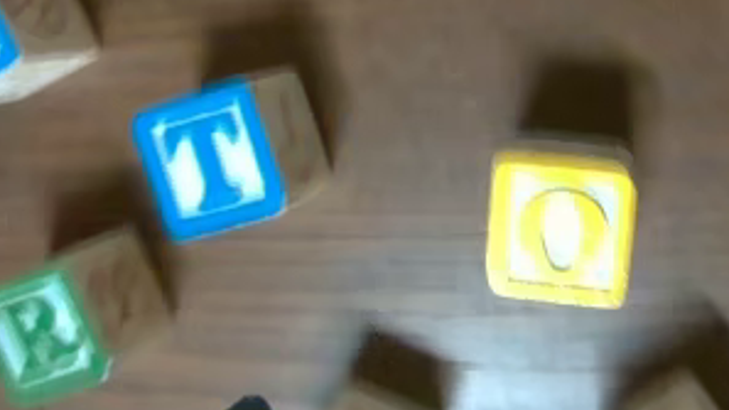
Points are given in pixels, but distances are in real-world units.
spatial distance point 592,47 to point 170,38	109 mm
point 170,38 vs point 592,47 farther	Point 170,38
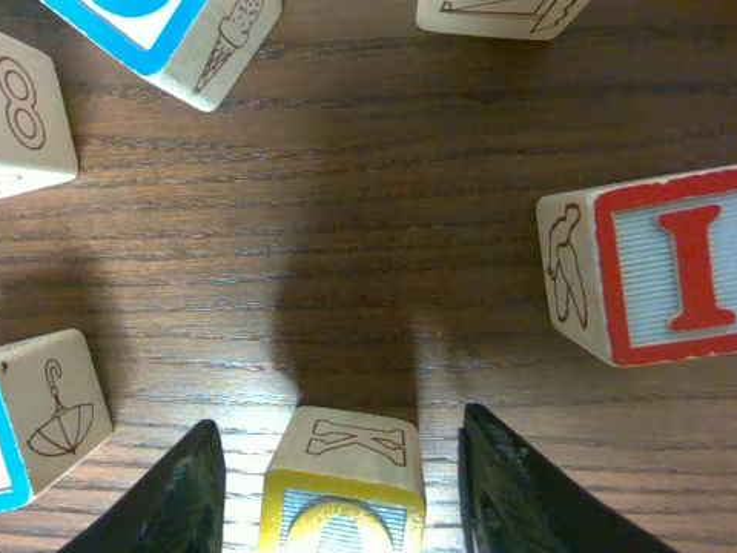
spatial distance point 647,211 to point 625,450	64 mm
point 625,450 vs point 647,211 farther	Point 625,450
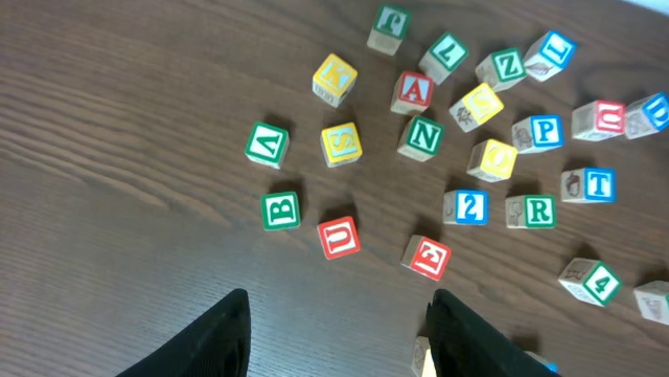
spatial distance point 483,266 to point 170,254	292 mm
